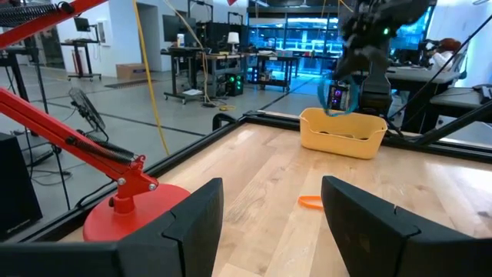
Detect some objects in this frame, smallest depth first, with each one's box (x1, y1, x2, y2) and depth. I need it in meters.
1. red desk lamp: [0, 0, 190, 242], 0.357 m
2. orange rubber band: [298, 195, 324, 210], 0.418 m
3. black standing desk: [352, 67, 460, 134], 1.179 m
4. black computer tower: [0, 132, 42, 241], 1.456 m
5. black standing desk: [161, 47, 202, 105], 4.307 m
6. black computer monitor: [163, 15, 196, 44], 4.313 m
7. white table lamp: [228, 32, 240, 55], 4.527 m
8. black computer monitor: [74, 18, 91, 32], 4.762 m
9. black standing desk: [61, 40, 101, 82], 4.793 m
10. black computer tower: [225, 74, 244, 96], 4.922 m
11. cardboard box: [116, 63, 146, 79], 5.722 m

